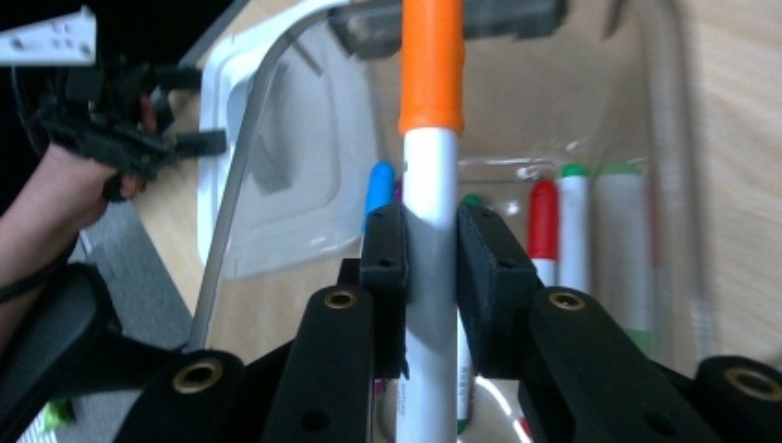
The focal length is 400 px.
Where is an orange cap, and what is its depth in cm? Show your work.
Location: (432, 34)
Endpoints: (402, 67), (462, 67)
Apparent size = 462 - 402 = 60 px
True size: about 1.6 cm
Depth = focal length * true size / apparent size = 400 * 1.6 / 60 = 10.7 cm
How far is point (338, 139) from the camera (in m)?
0.303
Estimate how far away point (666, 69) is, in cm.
11.6
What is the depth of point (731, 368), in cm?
5.8
